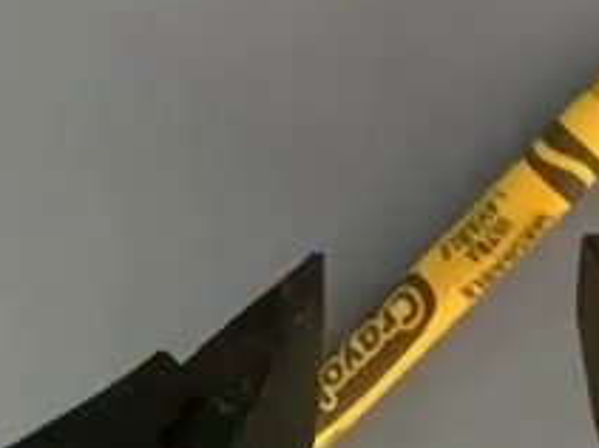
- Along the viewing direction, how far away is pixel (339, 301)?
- 12.3 cm.
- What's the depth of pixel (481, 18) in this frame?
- 10.9 cm.
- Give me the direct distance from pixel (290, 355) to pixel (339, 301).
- 4.0 cm.
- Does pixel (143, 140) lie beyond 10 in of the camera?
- No.
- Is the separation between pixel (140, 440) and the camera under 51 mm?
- No.
